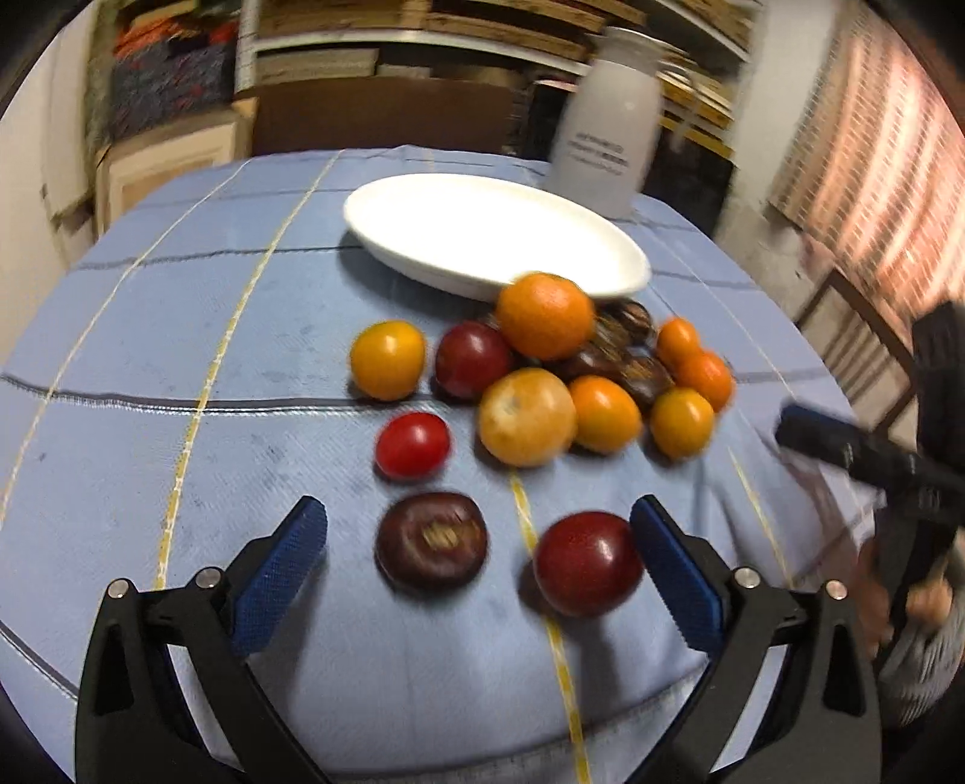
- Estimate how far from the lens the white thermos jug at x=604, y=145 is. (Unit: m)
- ~0.386 meters
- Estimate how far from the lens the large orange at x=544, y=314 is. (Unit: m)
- ~0.158 meters
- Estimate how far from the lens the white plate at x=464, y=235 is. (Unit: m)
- ~0.311 meters
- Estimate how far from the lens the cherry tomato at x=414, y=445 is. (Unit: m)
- ~0.138 meters
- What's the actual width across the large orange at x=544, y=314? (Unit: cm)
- ~4.3 centimeters
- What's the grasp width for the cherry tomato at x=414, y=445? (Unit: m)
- ~0.029 meters
